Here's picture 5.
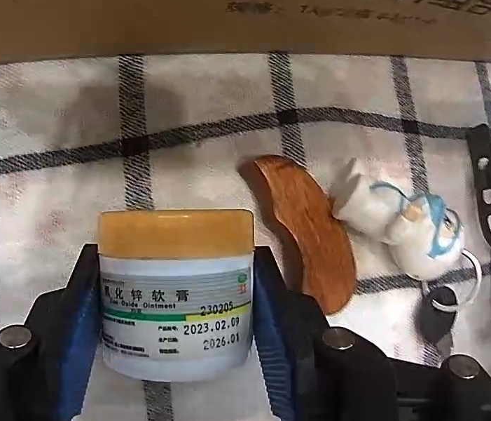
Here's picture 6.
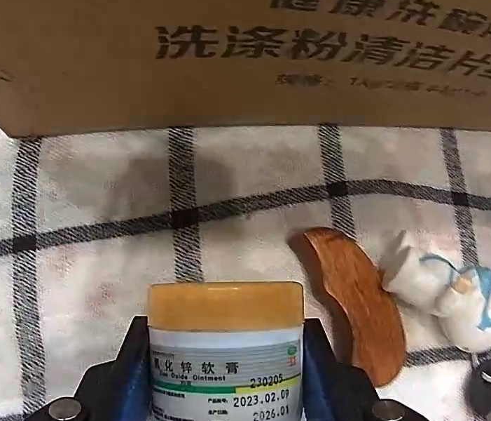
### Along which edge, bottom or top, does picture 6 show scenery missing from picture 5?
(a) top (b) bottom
a

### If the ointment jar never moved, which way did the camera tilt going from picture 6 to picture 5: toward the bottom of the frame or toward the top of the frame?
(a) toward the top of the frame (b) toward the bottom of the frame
b

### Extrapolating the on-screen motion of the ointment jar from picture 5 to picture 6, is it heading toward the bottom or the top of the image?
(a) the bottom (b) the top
a

